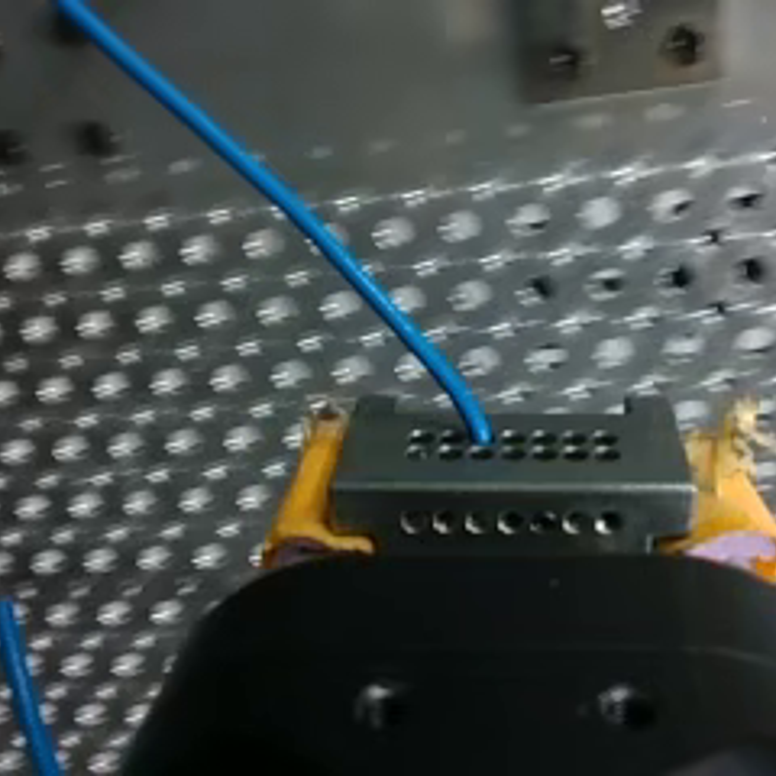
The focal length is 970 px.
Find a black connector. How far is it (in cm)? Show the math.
Pixel: (506, 502)
Opposite edges: (328, 474), (693, 478)
Size in the image = sqrt((693 - 328)^2 + (478 - 474)^2) = 365 px
True size: about 4.4 cm
Depth = focal length * true size / size in the image = 970 * 4.4 / 365 = 11.7 cm
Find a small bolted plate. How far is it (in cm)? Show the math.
Pixel: (619, 40)
Opposite edges: (512, 51), (719, 51)
Size in the image = 719 - 512 = 207 px
True size: about 5.5 cm
Depth = focal length * true size / size in the image = 970 * 5.5 / 207 = 25.8 cm
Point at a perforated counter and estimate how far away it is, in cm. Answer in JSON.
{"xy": [69, 402], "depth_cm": 31.6}
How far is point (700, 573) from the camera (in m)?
0.088
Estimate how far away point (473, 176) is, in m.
0.274
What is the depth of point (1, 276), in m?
0.308
